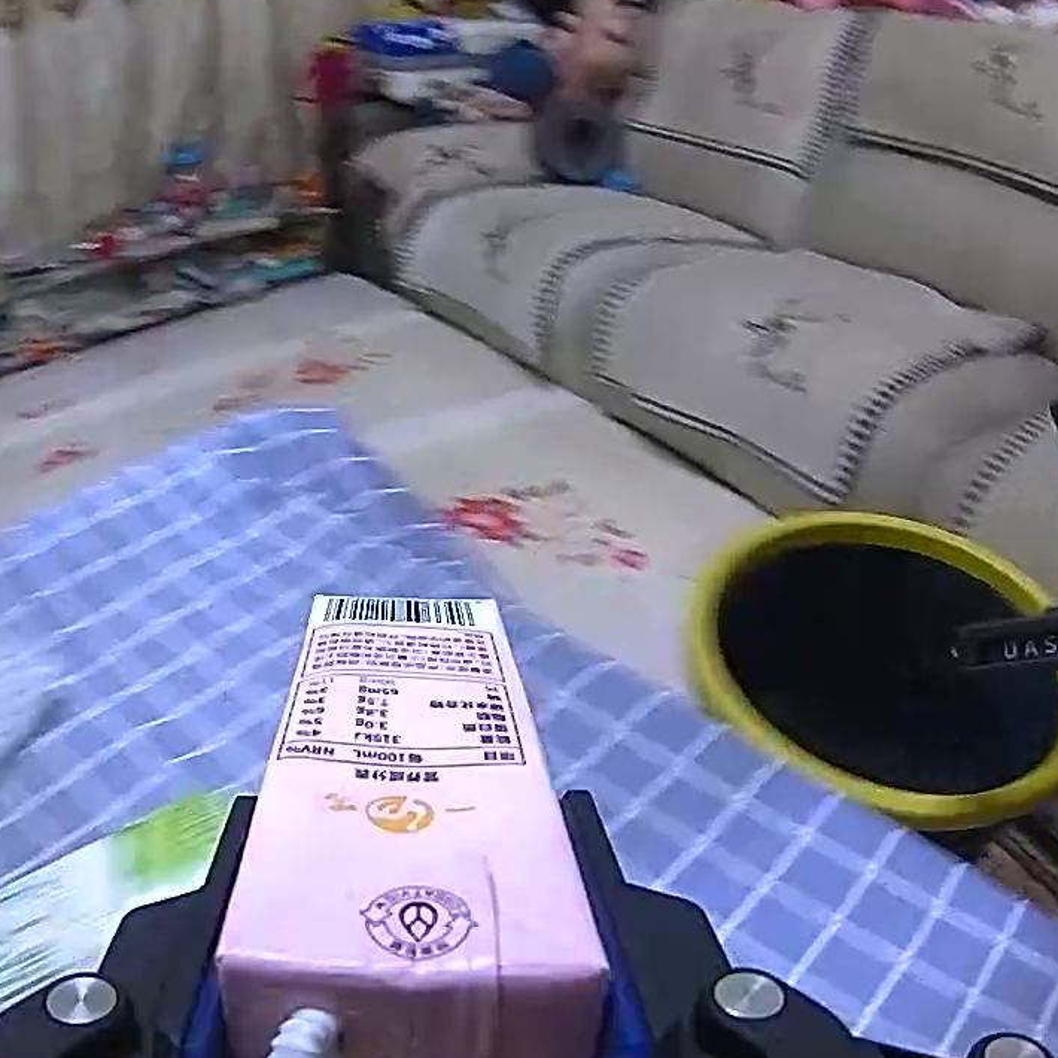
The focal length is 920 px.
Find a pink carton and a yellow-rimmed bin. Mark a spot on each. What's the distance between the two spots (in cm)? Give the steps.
Pink carton: at (410, 963), depth ≈ 8.2 cm
Yellow-rimmed bin: at (824, 620), depth ≈ 53.7 cm
Gap in the image plane ≈ 26.9 cm
Depth gap = 53.7 - 8.2 = 45.5 cm
Straight-line distance = sqrt(gap in the image plane^2 + depth gap^2) = sqrt(26.9^2 + 45.5^2) = 52.9 cm
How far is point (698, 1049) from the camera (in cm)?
7.1
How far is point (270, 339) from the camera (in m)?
2.145
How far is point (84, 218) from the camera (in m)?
2.521
